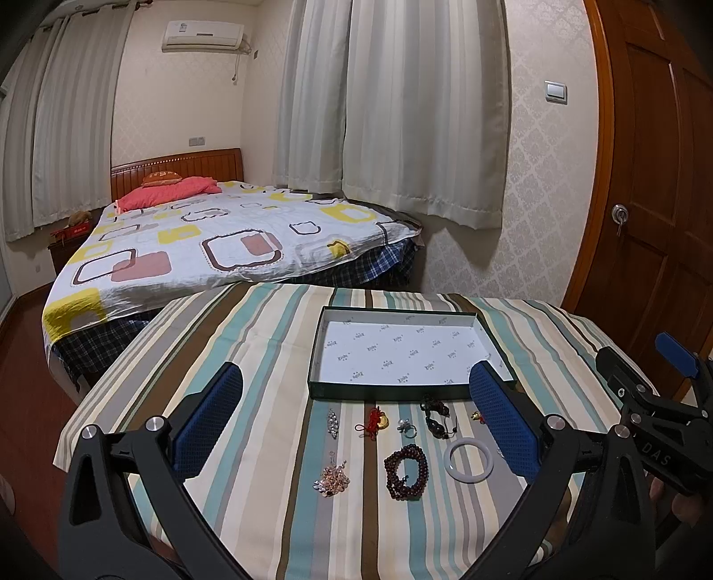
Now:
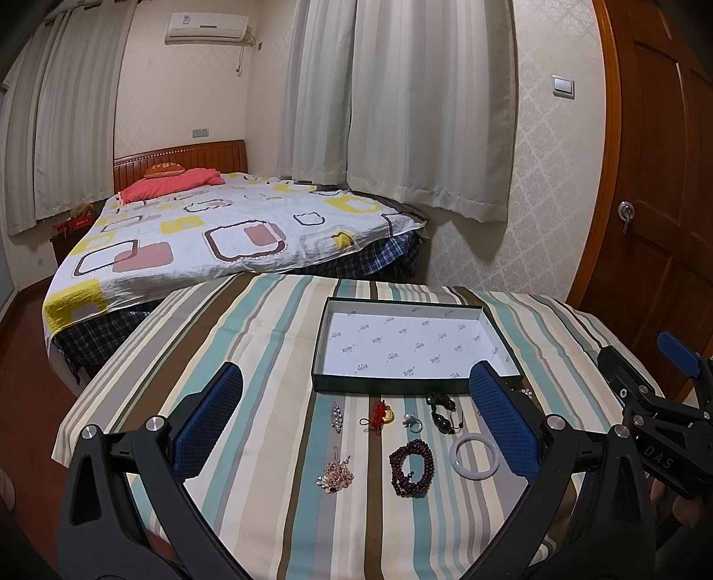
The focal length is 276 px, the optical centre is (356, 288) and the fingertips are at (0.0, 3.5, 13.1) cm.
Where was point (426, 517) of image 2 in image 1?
[421, 520]
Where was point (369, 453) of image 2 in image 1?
[364, 458]
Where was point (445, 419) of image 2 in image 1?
[439, 424]
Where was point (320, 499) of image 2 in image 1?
[317, 502]
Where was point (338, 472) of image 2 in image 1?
[334, 477]
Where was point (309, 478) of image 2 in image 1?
[306, 482]
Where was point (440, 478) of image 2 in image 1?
[435, 482]
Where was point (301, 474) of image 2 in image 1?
[299, 478]
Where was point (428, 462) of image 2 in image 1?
[423, 466]
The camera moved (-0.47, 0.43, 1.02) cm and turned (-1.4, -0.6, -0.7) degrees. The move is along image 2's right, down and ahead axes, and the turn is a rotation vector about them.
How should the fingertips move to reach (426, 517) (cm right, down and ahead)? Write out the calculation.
Match in image 1: (421, 520)
Lens distortion: too large to triangulate
Depth ~ 21.0 cm
Right of the camera ~ 7.5 cm
Down from the camera ~ 24.5 cm
Offset = (right, down, depth) - fingertips = (7.5, 24.5, 21.0) - (0.0, 3.5, 13.1) = (7.5, 21.0, 7.9) cm
Between the fingers? no
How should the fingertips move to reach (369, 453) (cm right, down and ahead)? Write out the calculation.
Match in image 1: (364, 458)
Lens distortion: too large to triangulate
Depth ~ 28.8 cm
Right of the camera ~ 1.5 cm
Down from the camera ~ 19.9 cm
Offset = (right, down, depth) - fingertips = (1.5, 19.9, 28.8) - (0.0, 3.5, 13.1) = (1.5, 16.4, 15.7) cm
Between the fingers? no
